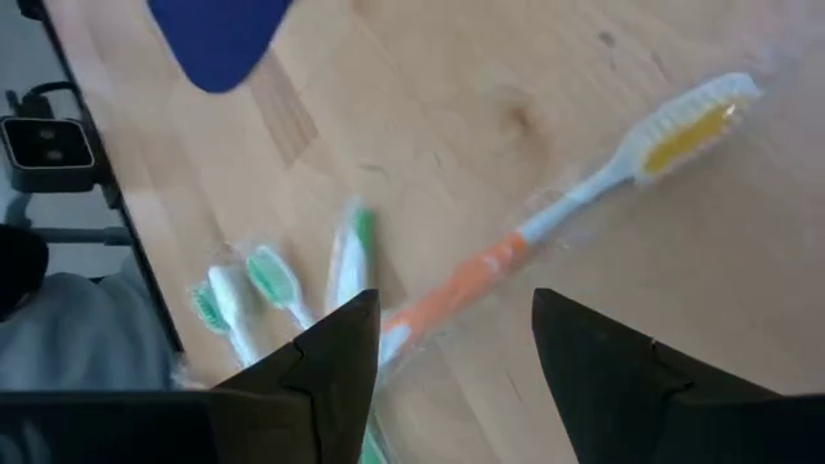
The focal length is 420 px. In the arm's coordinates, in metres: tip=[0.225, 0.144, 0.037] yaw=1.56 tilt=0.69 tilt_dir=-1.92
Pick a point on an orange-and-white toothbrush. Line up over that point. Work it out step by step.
Orange-and-white toothbrush: pixel (554, 221)
Going straight down, the gripper lands at: (506, 281)
Error right in the image ≈ 0.014 m
Error up in the image ≈ 0.020 m
Image right, in the arm's axes = (cos(yaw), sin(yaw)) = (cos(1.56), sin(1.56)) = (0.011, 1.000)
Image up, in the arm's axes = (-sin(yaw), cos(yaw)) = (-1.000, 0.011)
Move = error right * image right + error up * image up = 0.014 * (0.011, 1.000) + 0.020 * (-1.000, 0.011) = (-0.020, 0.014) m
New position = tip + move = (0.225, 0.144) + (-0.020, 0.014) = (0.205, 0.158) m
Length of the move = sqrt((-0.020)^2 + 0.014^2) = 0.024 m
Already lined up (within 0.02 m)? 0.024 >= 0.02, so no
